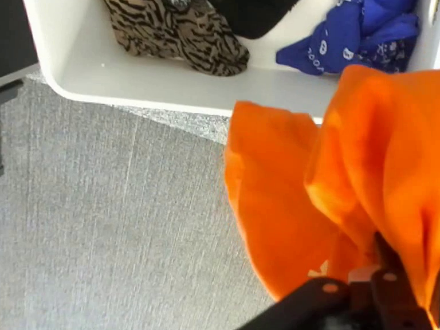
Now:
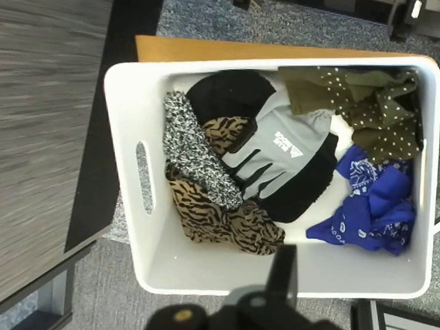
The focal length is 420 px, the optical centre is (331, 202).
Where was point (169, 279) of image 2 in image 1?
[93, 86]
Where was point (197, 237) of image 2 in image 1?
[134, 47]
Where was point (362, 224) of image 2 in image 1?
[350, 41]
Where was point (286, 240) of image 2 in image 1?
[250, 65]
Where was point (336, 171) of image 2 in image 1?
out of view
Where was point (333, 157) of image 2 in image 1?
out of view
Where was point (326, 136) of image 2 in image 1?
out of view
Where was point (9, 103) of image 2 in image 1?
out of view
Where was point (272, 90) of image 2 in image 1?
out of view
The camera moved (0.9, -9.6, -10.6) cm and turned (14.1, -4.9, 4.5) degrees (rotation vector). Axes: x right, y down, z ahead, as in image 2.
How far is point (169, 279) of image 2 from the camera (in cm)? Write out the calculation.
Match in image 1: (93, 86)
Lens distortion: small
Corrected for the turn = (93, 86) rotated by (-14.1, 4.9, -4.5) degrees = (141, 211)
Shift in y = 211 - 279 = -68 px
Pixels from centre = 211 - 202 = 9 px
Depth = (focal length · move down - pixels from centre · move ahead) / shift = (420 · (-9.6) - 9 · (-10.6)) / (-68) = (-4032 - (-95.4)) / (-68) = -3936.6 / (-68) = 57.9 cm
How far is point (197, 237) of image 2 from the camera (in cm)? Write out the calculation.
Match in image 1: (134, 47)
Lens distortion: small
Corrected for the turn = (134, 47) rotated by (-14.1, 4.9, -4.5) degrees = (179, 173)
Shift in y = 173 - 237 = -64 px
Pixels from centre = 173 - 202 = -29 px
Depth = (focal length · move down - pixels from centre · move ahead) / shift = (420 · (-9.6) - (-29) · (-10.6)) / (-64) = (-4032 - 307.4) / (-64) = -4339.4 / (-64) = 67.8 cm
